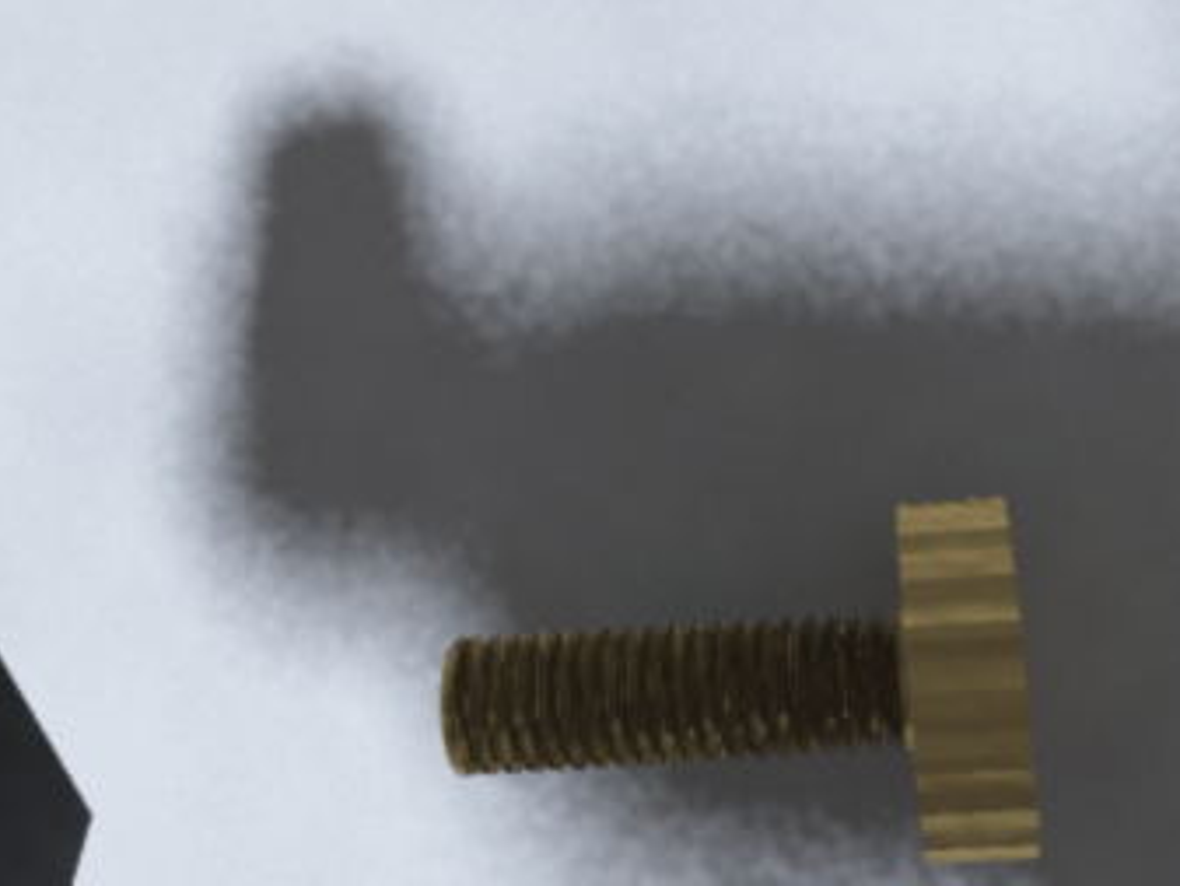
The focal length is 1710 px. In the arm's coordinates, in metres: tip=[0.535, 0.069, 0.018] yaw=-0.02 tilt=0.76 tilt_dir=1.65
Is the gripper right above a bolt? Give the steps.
Bolt: at (793, 688)
Where the gripper would land, going straight down: (818, 578)
Error right in the image ≈ -0.002 m
Error up in the image ≈ -0.005 m
Image right, in the arm's axes = (cos(yaw), sin(yaw)) = (cos(-0.02), sin(-0.02)) = (1.000, -0.020)
Image up, in the arm's axes = (-sin(yaw), cos(yaw)) = (0.020, 1.000)
Move = error right × image right + error up × image up = -0.002 × (1.000, -0.020) + (-0.005) × (0.020, 1.000) = (-0.002, -0.005) m
New position = tip + move = (0.535, 0.069) + (-0.002, -0.005) = (0.533, 0.064) m
Distance to move = √((-0.002)² + (-0.005)²) = 0.005 m
Lined up (within 0.02 m)? 0.005 < 0.02, so yes
